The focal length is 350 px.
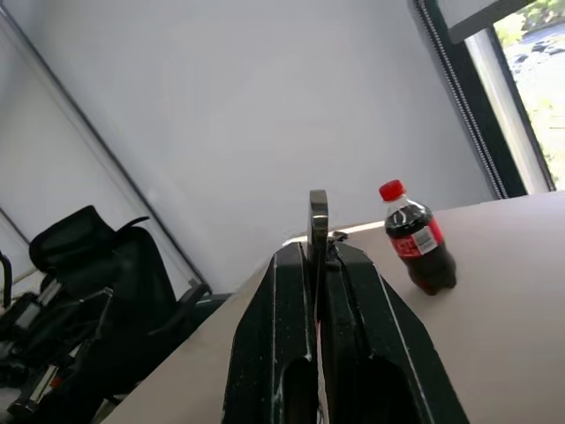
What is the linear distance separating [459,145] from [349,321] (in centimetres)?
87.5

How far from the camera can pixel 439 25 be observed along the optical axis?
702 mm

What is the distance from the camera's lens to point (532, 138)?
820 mm

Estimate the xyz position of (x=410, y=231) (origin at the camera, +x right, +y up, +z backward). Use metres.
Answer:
(0.157, -0.024, -0.416)

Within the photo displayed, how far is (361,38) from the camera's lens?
79.7 cm

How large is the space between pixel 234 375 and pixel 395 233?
398 mm

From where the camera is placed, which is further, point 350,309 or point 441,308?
point 441,308

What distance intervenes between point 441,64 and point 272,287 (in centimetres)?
80.7

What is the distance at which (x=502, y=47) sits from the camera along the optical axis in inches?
30.77

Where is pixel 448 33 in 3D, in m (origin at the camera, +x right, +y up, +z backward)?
(0.338, 0.354, -0.685)

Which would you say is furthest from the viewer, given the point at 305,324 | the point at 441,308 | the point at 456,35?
the point at 456,35

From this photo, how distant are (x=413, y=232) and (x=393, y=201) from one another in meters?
0.04

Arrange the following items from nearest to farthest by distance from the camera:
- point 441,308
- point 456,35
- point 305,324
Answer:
1. point 305,324
2. point 441,308
3. point 456,35

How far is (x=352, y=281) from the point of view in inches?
2.82

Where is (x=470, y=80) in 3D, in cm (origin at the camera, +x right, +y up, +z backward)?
(41.6, 28.2, -74.5)

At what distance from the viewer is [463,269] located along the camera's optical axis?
457mm

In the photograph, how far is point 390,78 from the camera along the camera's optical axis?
804 mm

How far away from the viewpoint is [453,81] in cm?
75.1

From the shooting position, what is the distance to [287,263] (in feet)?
0.26

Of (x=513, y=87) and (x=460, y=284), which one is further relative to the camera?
(x=513, y=87)

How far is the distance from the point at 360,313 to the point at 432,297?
42.9 cm

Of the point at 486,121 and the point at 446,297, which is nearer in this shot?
the point at 446,297
